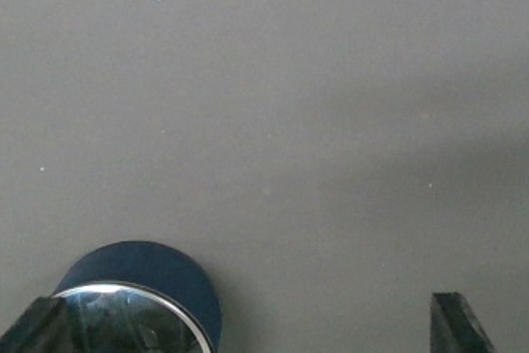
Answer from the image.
how far left or right do the fingers have to go to be in line with the dark-blue saucepan at [139, 350]
Report lengths in inches. Return JSON. Use signs: + is right.
Answer: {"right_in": -4.6}
With 6 inches more along my pointing direction, would I still be short of the dark-blue saucepan at [139, 350]? Return JSON.
Answer: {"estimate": true}
The dark-blue saucepan at [139, 350] relative to the end effector axis, up/down, as seen from the wrist camera? Report lengths in inches. Return JSON. Positive means down.
Answer: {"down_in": 6.9}
